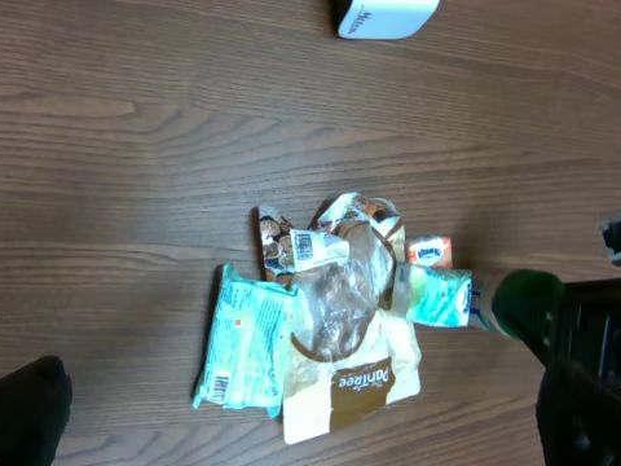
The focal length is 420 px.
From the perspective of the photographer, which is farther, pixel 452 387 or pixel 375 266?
pixel 452 387

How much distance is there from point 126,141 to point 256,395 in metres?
0.247

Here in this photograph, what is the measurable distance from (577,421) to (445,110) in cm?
42.5

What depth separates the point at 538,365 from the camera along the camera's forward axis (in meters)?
0.501

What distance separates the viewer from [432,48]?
458mm

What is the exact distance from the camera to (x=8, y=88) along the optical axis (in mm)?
320

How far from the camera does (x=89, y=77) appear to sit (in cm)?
34.1

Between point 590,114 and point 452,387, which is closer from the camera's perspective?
point 452,387

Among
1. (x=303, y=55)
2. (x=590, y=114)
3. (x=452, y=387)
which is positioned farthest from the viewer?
(x=590, y=114)

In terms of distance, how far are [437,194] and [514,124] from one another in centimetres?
13.3

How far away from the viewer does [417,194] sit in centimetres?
44.8

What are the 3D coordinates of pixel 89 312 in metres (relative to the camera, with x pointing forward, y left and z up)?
(0.339, 0.184, -0.067)

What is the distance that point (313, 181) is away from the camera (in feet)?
1.340

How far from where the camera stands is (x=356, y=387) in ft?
1.279

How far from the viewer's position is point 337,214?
0.391 meters

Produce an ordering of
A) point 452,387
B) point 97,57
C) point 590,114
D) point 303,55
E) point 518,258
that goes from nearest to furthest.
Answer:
point 97,57, point 303,55, point 452,387, point 518,258, point 590,114

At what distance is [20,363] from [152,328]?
0.105m

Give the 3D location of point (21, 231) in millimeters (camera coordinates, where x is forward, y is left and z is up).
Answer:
(322, 233, 2)

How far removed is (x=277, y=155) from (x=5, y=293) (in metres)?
0.256

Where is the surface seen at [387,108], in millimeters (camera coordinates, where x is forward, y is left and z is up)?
(438, -78, 128)

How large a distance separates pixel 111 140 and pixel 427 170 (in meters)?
0.311

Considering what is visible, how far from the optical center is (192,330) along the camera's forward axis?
1.203ft

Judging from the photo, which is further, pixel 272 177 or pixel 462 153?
pixel 462 153
